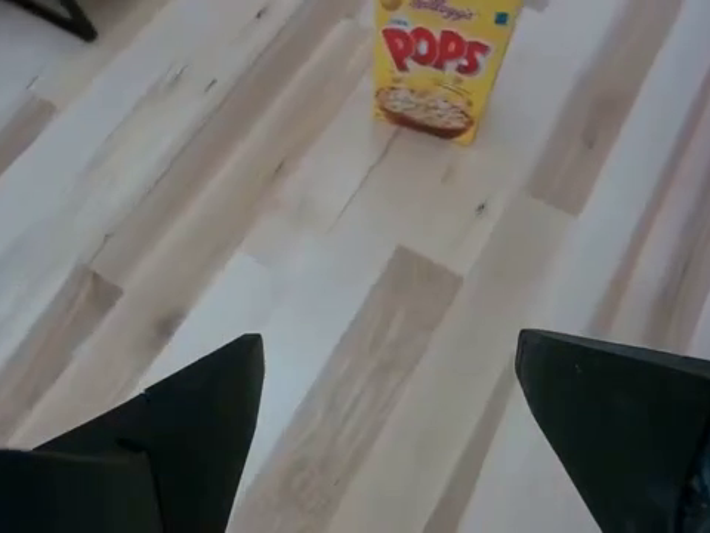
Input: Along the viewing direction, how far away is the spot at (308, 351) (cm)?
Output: Roughly 28.0 cm.
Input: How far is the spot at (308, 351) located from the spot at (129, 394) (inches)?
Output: Roughly 4.0 in.
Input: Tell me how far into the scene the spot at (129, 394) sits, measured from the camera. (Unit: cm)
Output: Roughly 26.2 cm.
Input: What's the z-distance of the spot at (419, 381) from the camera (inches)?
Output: Roughly 10.9 in.
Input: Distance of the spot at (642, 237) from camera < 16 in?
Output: Yep.
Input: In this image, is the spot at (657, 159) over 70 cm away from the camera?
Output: Nope.
